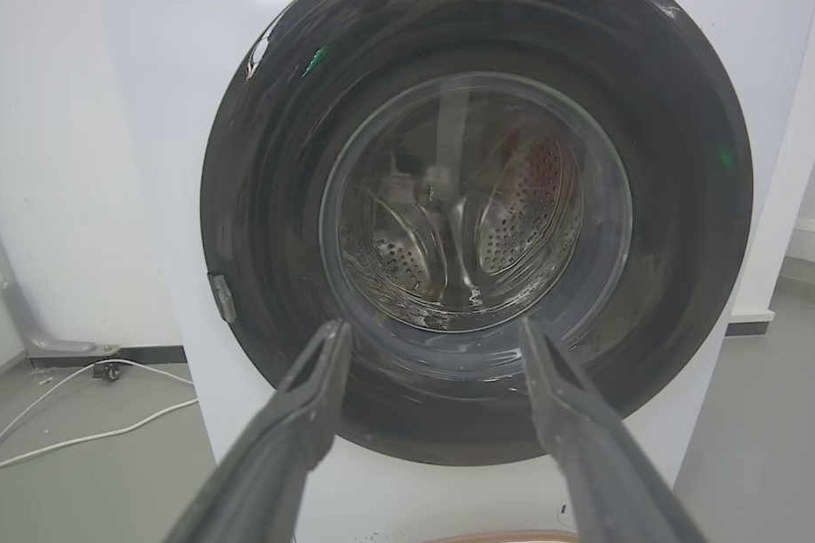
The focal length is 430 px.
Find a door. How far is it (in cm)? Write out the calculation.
Location: (262, 220)
Edges: (201, 233), (748, 233)
Size in the image = 748 − 201 = 547 px
Real size ≈ 48.5 cm
Depth = focal length × real size / size in the image = 430 × 48.5 / 547 = 38.1 cm
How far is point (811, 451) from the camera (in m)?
0.82
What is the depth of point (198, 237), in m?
0.40
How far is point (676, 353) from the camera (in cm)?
43.8
